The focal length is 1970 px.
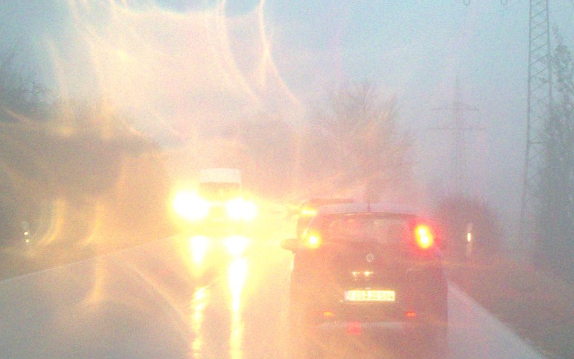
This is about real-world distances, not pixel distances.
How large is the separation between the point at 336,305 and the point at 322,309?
0.15m

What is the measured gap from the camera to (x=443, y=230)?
19614 millimetres

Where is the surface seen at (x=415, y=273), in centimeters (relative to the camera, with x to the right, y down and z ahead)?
(128, 93, 1953)

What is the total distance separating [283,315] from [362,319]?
795 mm

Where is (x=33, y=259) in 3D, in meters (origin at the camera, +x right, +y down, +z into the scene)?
(-5.37, 1.68, 41.94)

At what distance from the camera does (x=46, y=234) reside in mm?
42279

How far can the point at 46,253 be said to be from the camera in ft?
138

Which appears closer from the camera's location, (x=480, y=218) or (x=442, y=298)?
(x=442, y=298)

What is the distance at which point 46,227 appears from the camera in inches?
1665

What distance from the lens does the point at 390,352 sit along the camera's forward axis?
19.5m

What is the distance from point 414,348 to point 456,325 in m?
0.48

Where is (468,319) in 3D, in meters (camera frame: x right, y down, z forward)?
(1.80, 1.38, 19.46)

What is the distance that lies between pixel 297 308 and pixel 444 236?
166cm

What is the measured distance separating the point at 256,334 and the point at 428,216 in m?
2.09

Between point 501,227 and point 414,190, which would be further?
point 501,227

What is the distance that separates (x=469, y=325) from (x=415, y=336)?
1.78ft

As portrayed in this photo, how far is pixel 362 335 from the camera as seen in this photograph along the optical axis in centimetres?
1953

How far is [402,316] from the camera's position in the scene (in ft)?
63.9

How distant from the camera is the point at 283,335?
19.5m

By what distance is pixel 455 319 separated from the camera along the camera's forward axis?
63.8ft
